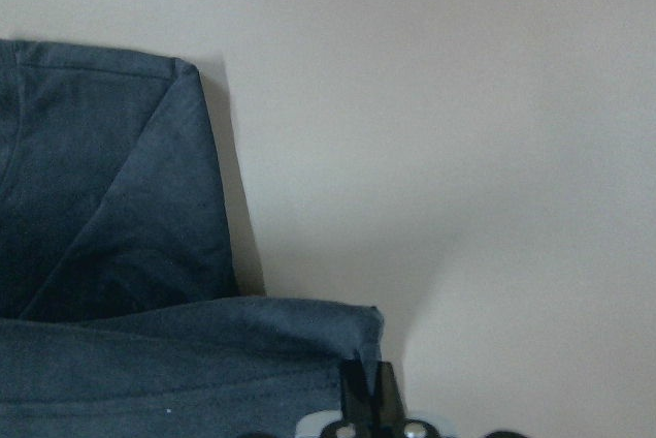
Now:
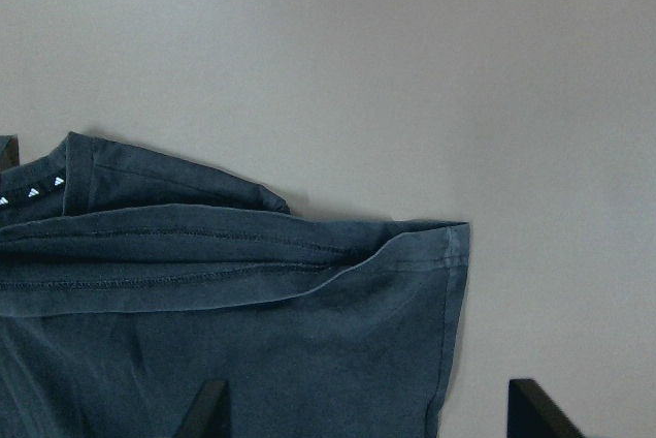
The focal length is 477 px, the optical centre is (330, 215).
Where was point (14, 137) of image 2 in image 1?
out of view
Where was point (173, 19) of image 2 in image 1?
out of view
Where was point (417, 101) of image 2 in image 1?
out of view
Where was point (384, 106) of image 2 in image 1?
out of view
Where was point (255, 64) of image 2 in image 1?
out of view
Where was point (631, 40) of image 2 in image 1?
out of view
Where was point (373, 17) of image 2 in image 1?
out of view
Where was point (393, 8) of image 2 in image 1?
out of view
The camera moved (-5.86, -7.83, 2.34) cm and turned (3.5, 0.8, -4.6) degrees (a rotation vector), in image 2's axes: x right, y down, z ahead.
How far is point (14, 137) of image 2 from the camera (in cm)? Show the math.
In image 1: out of view, so can't triangulate
Depth by eye ≈ 34.5 cm
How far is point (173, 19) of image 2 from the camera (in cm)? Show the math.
In image 1: out of view, so can't triangulate
Depth by eye ≈ 32.8 cm
